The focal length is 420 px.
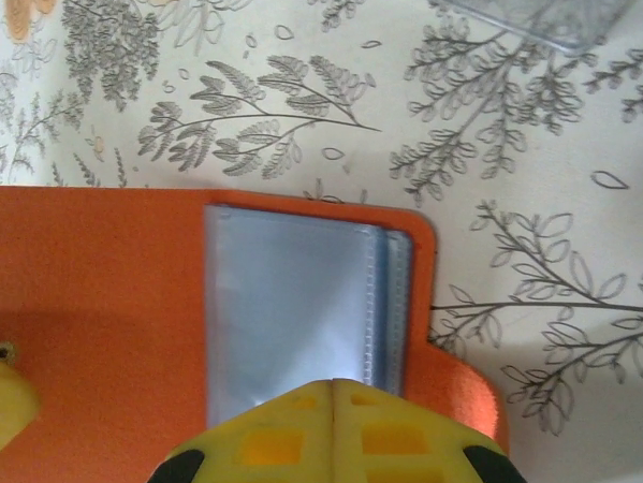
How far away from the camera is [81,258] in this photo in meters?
0.121

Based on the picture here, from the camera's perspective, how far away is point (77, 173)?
0.209 metres

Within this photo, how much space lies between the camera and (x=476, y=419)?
0.089m

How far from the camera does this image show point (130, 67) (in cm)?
16.5

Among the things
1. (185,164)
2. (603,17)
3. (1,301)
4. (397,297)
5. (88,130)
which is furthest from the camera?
(88,130)

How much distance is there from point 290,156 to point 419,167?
0.040m

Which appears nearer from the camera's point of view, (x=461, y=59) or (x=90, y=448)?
(x=461, y=59)

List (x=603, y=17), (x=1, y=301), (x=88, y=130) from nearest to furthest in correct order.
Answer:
1. (x=603, y=17)
2. (x=1, y=301)
3. (x=88, y=130)

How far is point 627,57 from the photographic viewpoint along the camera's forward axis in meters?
0.068

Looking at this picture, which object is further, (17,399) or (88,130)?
(88,130)

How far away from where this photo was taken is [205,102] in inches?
5.46

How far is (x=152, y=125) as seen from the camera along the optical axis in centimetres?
16.1

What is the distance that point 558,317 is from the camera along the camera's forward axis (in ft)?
0.261

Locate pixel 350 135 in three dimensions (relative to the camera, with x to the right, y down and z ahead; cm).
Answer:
(0.7, -2.6, 10.5)

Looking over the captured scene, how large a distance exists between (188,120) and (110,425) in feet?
0.331

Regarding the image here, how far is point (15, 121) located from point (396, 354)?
0.278 metres

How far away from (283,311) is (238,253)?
0.022 metres

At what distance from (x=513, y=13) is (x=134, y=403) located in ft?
0.458

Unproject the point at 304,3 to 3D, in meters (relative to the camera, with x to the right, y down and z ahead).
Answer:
(-0.004, -0.062, 0.108)

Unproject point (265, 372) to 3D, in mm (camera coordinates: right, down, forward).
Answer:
(-16, 37, 118)

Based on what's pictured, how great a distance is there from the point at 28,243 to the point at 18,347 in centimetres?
3.0

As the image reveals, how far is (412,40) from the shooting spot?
0.091 m

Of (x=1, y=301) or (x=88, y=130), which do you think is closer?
(x=1, y=301)
